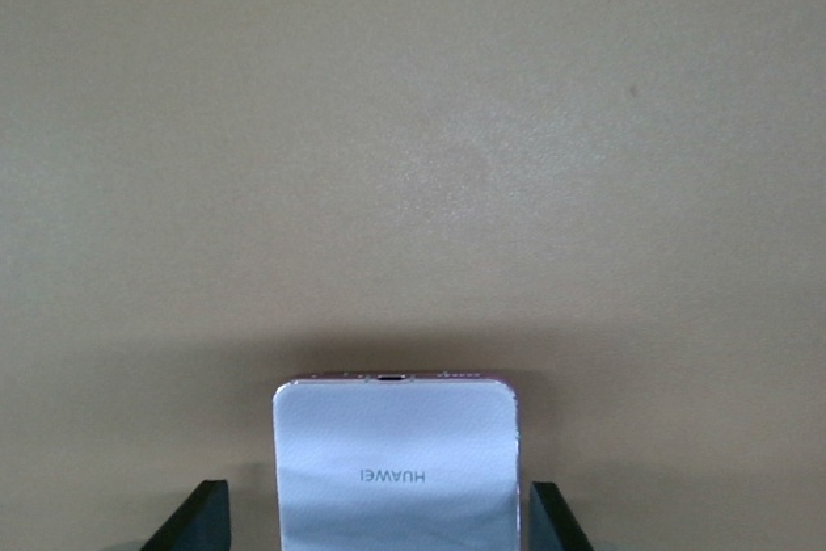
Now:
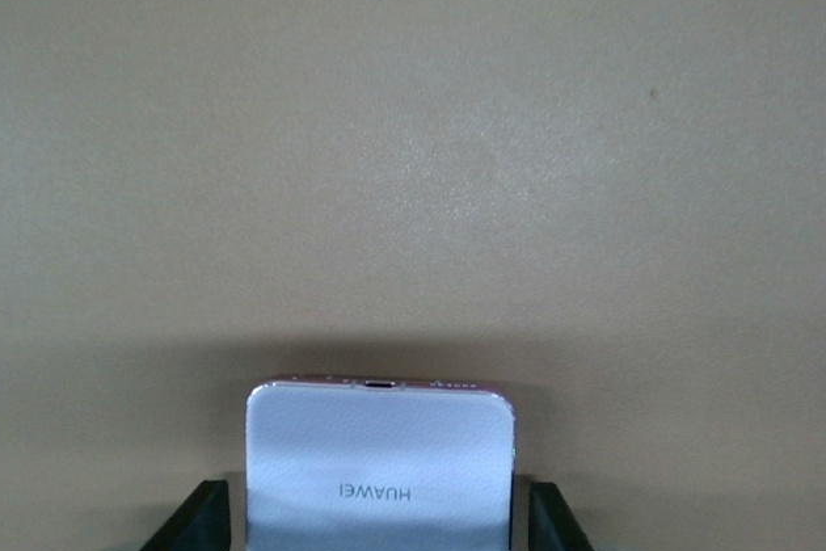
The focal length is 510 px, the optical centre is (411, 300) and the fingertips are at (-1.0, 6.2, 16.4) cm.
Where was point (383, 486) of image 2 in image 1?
[400, 470]
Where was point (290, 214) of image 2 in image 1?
[301, 226]
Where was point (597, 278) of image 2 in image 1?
[589, 268]
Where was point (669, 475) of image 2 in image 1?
[669, 451]
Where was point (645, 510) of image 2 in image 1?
[648, 485]
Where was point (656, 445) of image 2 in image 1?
[654, 422]
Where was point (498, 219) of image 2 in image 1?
[493, 218]
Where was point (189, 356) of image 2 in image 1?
[217, 360]
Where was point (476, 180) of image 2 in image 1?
[470, 183]
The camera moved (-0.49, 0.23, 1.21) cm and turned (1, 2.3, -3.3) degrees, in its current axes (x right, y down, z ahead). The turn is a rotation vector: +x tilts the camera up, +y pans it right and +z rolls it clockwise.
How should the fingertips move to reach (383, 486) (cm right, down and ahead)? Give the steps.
Match in image 1: (400, 470)
Lens distortion: small
Without the rotation = (400, 470) rotated by (-1, -2.3, 3.3) degrees = (369, 479)
Disparity in x = 369 - 383 = -14 px
Pixels from centre = 369 - 411 = -42 px
Depth = (focal length * move right - pixels from centre * move ahead) / disparity = (510 * (-0.49) - (-42) * 1.21) / (-14) = (-249.9 - (-50.82)) / (-14) = -199.08 / (-14) = 14.2 cm
Right of the camera = (x - centre x) * depth / focal length = (383 - 411) * 14.2 / 510 = -0.8 cm
Down from the camera = (y - centre y) * depth / focal length = (486 - 300) * 14.2 / 510 = 5.2 cm
Offset = (right, down, depth) - fingertips = (-0.8, 5.2, 14.2) - (-1.0, 6.2, 16.4) = (0.2, -1.0, -2.2) cm
Would the fingertips close on that exact spot? maybe
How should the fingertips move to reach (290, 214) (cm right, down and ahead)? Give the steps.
Match in image 1: (301, 226)
Lens distortion: small
Without the rotation = (301, 226) rotated by (-1, -2.3, 3.3) degrees = (284, 228)
Disparity in y = 228 - 214 = 14 px
Pixels from centre = 228 - 300 = -72 px
Depth = (focal length * move down - pixels from centre * move ahead) / disparity = (510 * 0.23 - (-72) * 1.21) / 14 = (117.3 - (-87.12)) / 14 = 204.42 / 14 = 14.6 cm
Right of the camera = (x - centre x) * depth / focal length = (290 - 411) * 14.6 / 510 = -3.5 cm
Down from the camera = (y - centre y) * depth / focal length = (214 - 300) * 14.6 / 510 = -2.5 cm
Offset = (right, down, depth) - fingertips = (-3.5, -2.5, 14.6) - (-1.0, 6.2, 16.4) = (-2.5, -8.7, -1.8) cm
Would the fingertips close on that exact spot? no
